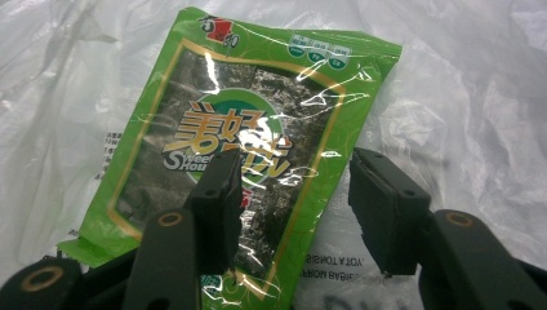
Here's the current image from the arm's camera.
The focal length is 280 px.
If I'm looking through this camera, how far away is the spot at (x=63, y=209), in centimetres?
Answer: 14.8
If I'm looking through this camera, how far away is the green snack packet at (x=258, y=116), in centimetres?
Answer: 12.8
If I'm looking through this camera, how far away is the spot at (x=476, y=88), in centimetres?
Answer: 12.3
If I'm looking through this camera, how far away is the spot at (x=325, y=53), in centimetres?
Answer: 12.7
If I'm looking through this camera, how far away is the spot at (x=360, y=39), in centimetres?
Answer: 13.0
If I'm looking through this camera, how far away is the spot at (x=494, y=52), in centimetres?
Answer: 12.1
